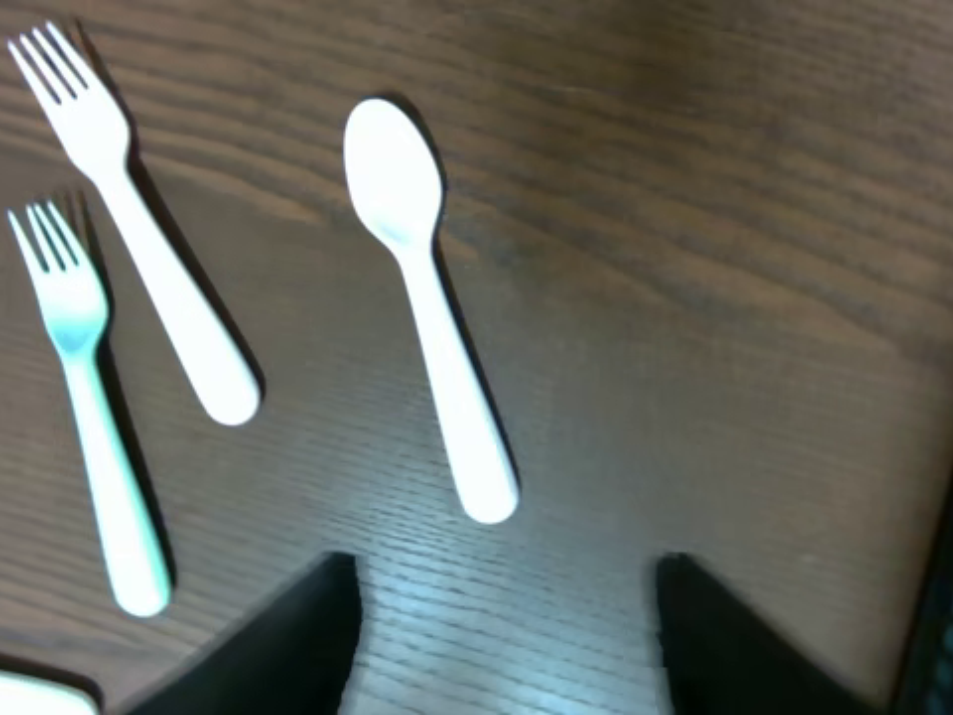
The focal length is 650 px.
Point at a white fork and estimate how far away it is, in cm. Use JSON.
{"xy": [139, 237], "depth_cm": 24.1}
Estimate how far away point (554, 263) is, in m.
0.243
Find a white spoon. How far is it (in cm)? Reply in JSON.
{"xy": [427, 298], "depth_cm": 24.0}
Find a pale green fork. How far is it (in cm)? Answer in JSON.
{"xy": [88, 416], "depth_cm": 24.5}
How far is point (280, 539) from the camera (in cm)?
25.3
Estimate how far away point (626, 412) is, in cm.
24.6
